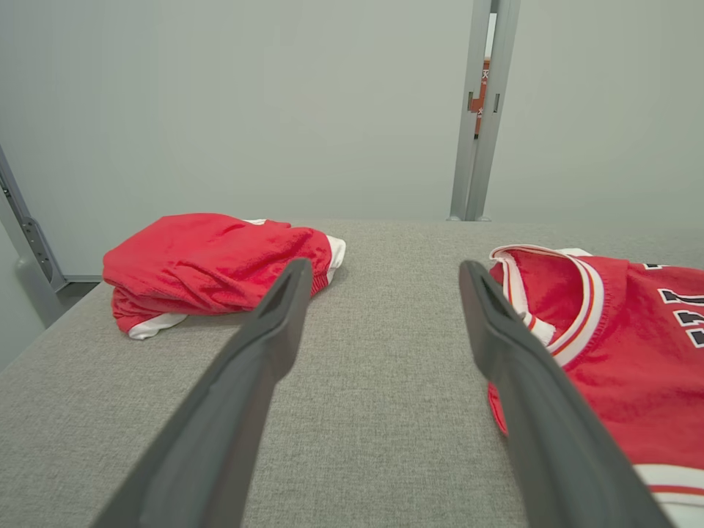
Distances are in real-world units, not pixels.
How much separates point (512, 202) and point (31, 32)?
3.277ft

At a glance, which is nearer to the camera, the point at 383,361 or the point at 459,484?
the point at 459,484

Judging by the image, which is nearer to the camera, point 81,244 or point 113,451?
point 113,451

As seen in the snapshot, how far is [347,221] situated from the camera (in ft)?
1.570

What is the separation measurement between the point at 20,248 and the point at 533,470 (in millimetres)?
857

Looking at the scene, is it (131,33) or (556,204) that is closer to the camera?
(131,33)

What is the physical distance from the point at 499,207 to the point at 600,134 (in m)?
0.245

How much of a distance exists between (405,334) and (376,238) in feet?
0.545

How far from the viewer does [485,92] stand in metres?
0.661

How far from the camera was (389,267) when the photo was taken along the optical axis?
36.3 centimetres

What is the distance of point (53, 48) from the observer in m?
0.657

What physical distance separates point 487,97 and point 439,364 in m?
0.603

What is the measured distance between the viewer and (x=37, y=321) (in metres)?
0.684

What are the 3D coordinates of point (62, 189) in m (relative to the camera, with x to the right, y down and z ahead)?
(-0.637, -0.165, 0.801)

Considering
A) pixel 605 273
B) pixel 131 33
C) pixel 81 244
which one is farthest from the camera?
pixel 81 244

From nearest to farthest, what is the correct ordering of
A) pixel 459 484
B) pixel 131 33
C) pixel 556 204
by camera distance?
pixel 459 484
pixel 131 33
pixel 556 204

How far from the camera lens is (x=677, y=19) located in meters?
0.570

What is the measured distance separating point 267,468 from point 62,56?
842 millimetres

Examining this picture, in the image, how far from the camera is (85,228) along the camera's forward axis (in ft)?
2.790

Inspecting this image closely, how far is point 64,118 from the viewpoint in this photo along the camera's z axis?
72.2 cm

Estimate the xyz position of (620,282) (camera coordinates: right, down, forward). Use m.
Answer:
(0.200, 0.014, 0.252)

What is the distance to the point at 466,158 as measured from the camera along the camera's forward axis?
28.63 inches

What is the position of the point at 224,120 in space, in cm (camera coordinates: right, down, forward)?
(-25.3, -28.5, 71.4)
